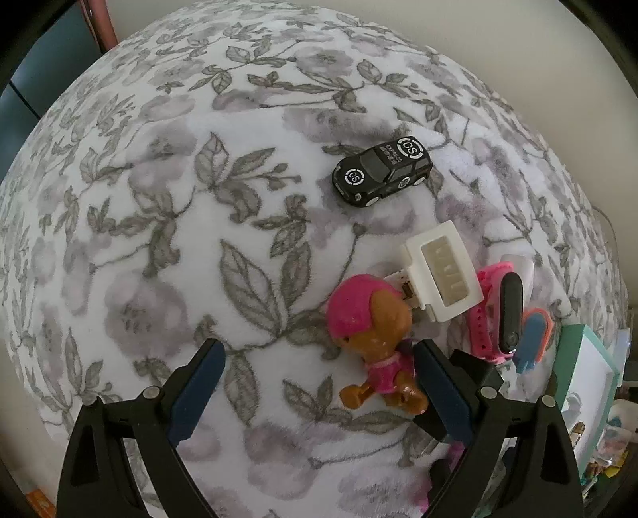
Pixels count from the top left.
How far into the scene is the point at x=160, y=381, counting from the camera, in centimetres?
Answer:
11.8 centimetres.
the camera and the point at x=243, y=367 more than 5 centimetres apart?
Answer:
Yes.
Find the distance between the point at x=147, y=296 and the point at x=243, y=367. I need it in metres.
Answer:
0.077 metres.
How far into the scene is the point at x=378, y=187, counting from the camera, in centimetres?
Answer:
13.8 centimetres.
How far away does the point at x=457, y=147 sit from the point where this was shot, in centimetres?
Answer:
15.8 centimetres.
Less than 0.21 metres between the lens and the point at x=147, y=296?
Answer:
Yes.
